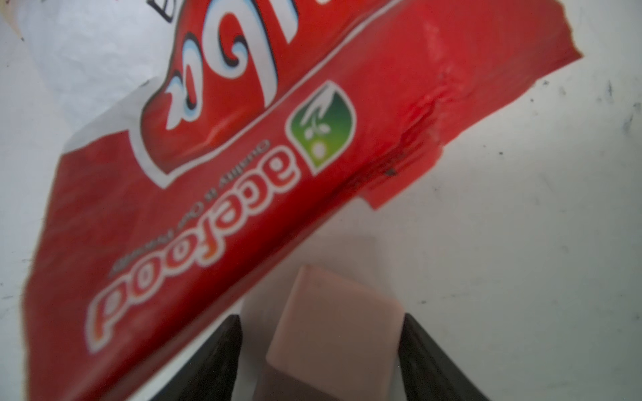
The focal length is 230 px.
**Question:** Test item: indicate whether the crisp bag at (424, 64) is located left or right of the gripper.
(A) left (B) right
**Answer:** (B)

**Question:** How far does the crisp bag at (424, 64) lie from the point of view of this shot?
(A) 510 millimetres (B) 247 millimetres (C) 120 millimetres (D) 58 millimetres
**Answer:** (D)

